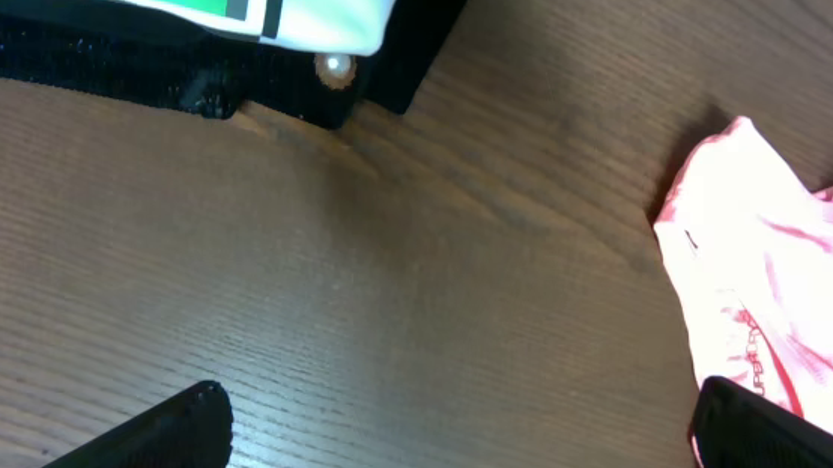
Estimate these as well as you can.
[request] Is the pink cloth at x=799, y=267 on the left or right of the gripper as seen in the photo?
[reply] right
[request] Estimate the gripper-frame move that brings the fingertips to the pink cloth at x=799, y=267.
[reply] right by 231 millimeters, down by 92 millimeters and forward by 210 millimeters
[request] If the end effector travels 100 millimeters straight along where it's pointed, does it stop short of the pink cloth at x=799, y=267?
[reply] yes
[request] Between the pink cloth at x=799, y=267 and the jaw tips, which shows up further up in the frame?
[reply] the pink cloth at x=799, y=267
